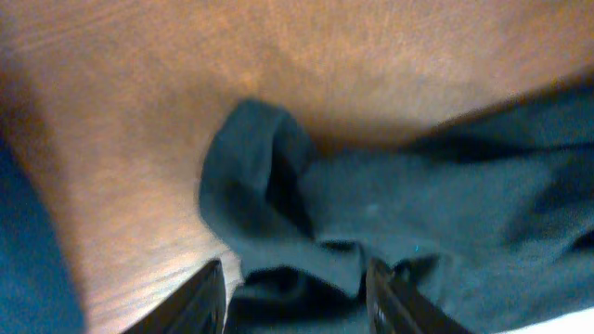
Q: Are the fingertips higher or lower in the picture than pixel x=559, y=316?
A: higher
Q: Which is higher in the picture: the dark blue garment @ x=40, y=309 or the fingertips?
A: the fingertips
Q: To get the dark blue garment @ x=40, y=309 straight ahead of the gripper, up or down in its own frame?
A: down
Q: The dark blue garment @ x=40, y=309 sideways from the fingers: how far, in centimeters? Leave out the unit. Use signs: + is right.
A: -14.0
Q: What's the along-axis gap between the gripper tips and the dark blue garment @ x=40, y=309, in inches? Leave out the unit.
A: 1.6
